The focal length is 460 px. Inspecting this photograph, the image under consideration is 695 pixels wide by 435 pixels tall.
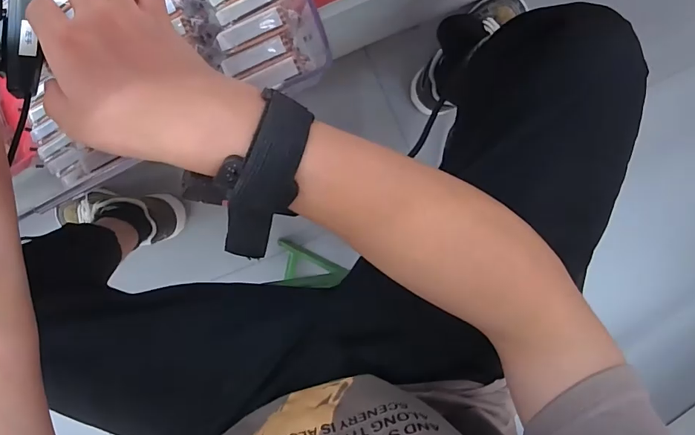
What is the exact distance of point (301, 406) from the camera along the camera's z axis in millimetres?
313

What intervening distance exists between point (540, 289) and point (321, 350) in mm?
201

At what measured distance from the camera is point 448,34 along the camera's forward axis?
533 millimetres

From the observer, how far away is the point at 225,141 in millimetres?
188

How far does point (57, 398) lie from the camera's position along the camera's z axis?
0.336 meters

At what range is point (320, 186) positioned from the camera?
20.5 centimetres

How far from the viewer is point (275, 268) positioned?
2.487 feet

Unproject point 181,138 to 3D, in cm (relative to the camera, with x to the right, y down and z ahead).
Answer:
(-7.1, -3.4, 18.5)

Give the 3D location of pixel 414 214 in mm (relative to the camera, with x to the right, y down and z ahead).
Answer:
(32, -1, 216)

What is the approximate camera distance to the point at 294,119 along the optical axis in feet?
0.658

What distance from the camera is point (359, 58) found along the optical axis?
700 millimetres

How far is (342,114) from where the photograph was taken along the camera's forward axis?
695mm

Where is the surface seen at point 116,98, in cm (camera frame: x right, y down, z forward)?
(-10.1, -5.3, 17.8)
